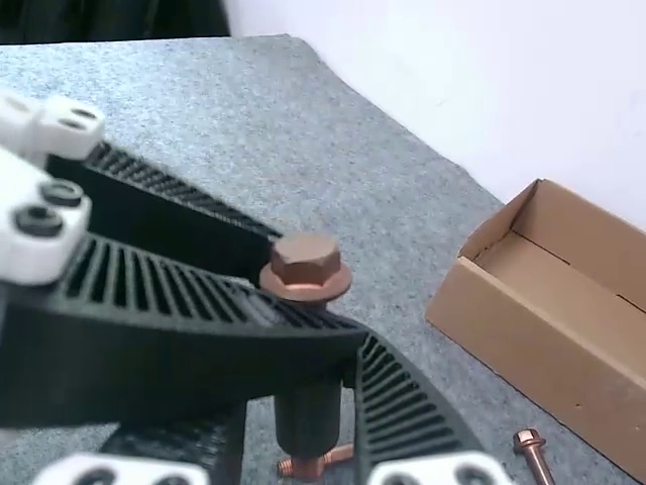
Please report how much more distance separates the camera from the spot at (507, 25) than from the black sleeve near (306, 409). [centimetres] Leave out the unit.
33

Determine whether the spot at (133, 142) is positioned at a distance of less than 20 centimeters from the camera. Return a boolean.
false

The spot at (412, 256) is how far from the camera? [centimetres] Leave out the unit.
41

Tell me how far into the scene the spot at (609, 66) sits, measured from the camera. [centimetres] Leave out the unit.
40

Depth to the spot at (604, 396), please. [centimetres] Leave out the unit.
28

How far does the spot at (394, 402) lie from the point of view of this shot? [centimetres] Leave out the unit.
9

